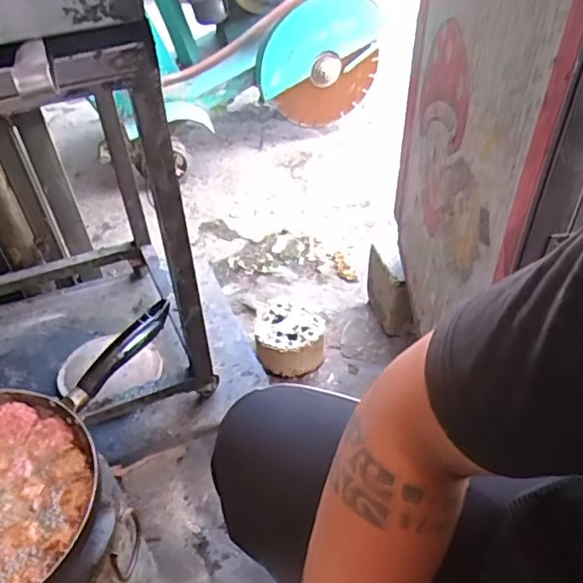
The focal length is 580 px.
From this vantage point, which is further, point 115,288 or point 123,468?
point 115,288

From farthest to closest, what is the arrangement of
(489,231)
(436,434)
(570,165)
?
1. (489,231)
2. (570,165)
3. (436,434)

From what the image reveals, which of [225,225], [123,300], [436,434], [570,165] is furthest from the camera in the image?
[225,225]

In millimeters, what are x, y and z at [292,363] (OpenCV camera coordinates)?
(2, 151, 1185)

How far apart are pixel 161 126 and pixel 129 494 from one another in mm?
643

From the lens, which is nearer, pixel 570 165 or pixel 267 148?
pixel 570 165

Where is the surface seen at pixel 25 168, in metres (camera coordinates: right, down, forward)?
(-0.488, -0.223, 1.082)

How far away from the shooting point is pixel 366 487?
353 millimetres

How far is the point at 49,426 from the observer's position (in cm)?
69.4

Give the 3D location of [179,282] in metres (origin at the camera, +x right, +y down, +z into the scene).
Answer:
(-0.151, -0.011, 0.782)

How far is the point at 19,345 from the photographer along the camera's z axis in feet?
3.720

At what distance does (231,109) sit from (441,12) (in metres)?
1.584

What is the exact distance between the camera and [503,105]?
522 mm

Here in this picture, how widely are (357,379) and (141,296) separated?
483 millimetres

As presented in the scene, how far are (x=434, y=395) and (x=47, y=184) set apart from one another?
99.5cm

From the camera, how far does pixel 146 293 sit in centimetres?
121.2

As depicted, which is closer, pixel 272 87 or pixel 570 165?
pixel 570 165

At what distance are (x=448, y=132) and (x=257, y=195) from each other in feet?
3.767

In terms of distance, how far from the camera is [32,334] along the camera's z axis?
1.156 m

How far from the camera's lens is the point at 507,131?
1.667ft

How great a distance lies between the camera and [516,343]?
273 mm

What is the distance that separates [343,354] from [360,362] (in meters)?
0.044

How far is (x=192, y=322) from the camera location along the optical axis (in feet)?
2.740
